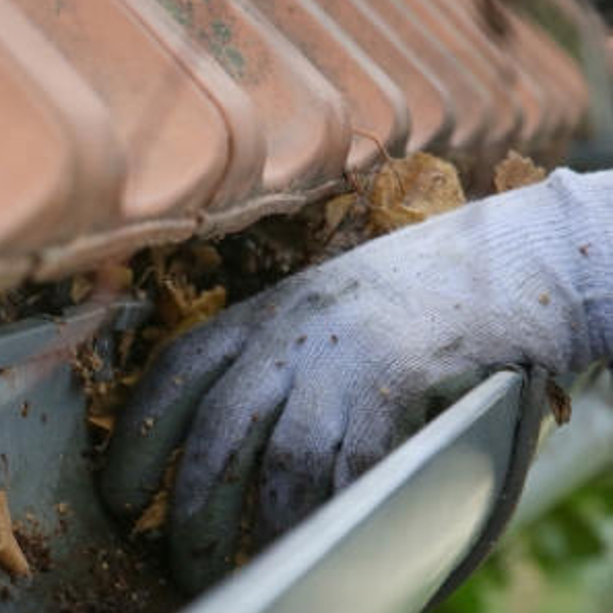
From the viewpoint of this photo, the leaf debris at <413, 192> is 26.6 inches away.
